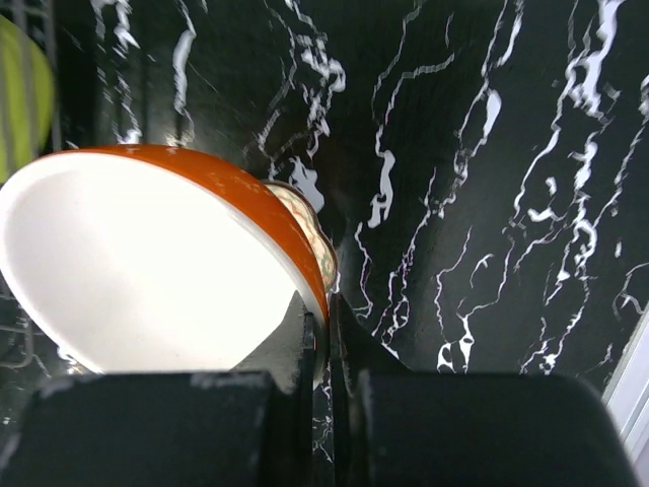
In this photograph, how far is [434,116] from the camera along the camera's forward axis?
0.827 feet

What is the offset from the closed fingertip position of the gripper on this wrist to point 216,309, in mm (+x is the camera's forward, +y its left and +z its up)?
(28, 48, -8)

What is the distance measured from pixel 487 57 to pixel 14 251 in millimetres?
257

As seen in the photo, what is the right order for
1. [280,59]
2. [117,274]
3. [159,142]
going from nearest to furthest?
[117,274] < [280,59] < [159,142]

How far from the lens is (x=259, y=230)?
10.4 centimetres

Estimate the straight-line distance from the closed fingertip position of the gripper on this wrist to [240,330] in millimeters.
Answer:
48

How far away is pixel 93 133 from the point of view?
0.880 feet

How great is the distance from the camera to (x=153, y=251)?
168 mm

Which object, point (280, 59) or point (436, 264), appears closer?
point (280, 59)

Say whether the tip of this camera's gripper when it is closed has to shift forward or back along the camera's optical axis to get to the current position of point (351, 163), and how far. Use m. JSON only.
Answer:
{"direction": "forward", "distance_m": 0.116}

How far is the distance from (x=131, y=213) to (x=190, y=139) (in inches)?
5.04

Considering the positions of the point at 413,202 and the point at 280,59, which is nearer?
the point at 280,59

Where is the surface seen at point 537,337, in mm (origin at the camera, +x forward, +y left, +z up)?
(301, -160, -68)

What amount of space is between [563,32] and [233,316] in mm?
246

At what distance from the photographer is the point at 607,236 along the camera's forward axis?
0.271m

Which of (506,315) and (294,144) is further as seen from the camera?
(506,315)

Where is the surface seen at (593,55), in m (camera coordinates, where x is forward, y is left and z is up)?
(0.235, -0.159, 0.115)

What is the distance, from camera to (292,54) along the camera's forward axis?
9.65 inches

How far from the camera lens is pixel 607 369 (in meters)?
0.307

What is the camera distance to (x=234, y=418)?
1.25 inches

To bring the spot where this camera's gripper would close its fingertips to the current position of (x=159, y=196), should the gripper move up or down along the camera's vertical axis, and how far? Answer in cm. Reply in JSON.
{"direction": "up", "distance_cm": 3.9}

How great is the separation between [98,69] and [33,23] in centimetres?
4.5

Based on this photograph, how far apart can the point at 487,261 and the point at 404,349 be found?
3.65 inches

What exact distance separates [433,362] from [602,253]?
0.145m

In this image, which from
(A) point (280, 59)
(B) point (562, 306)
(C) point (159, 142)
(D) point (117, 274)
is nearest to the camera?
(D) point (117, 274)

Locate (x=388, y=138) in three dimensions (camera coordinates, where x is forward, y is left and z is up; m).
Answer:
(0.258, -0.039, 0.071)

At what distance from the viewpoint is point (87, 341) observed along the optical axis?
0.527ft
